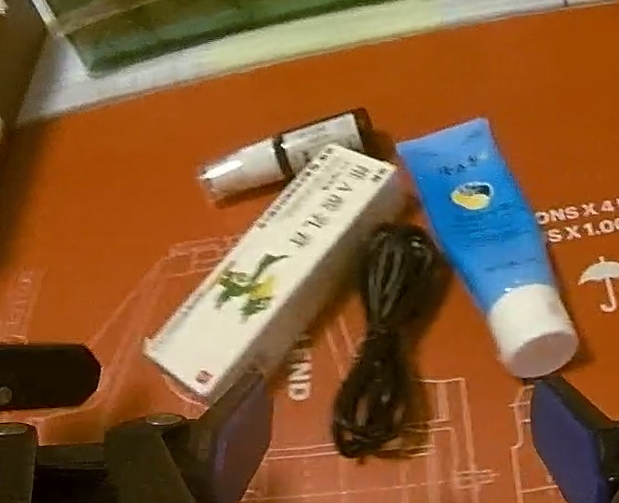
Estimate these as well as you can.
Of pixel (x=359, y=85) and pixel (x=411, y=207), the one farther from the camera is pixel (x=359, y=85).
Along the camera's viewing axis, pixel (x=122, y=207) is 0.375 metres out.
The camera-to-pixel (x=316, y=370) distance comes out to 0.281 metres.
